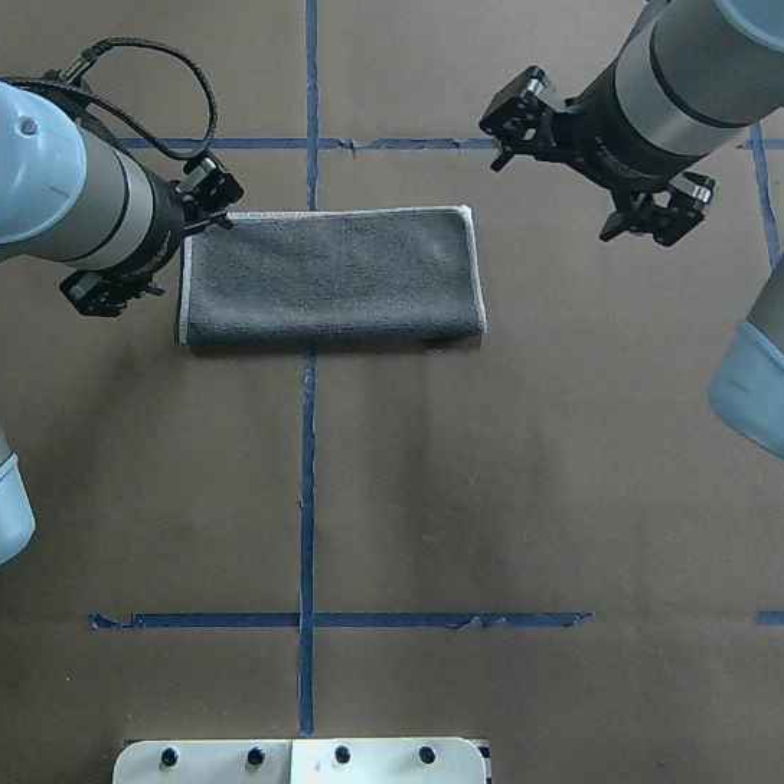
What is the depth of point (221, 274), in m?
0.846
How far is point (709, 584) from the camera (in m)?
0.768
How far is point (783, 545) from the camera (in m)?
0.780
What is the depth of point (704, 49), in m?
0.472
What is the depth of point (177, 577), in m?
0.766
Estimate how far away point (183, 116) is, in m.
0.905
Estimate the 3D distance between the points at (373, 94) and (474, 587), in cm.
43.5
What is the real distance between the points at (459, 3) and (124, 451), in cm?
50.8
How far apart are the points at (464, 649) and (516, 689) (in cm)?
4.6
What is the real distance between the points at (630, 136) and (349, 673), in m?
0.441
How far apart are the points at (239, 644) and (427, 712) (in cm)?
14.6
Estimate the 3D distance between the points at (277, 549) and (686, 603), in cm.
31.3
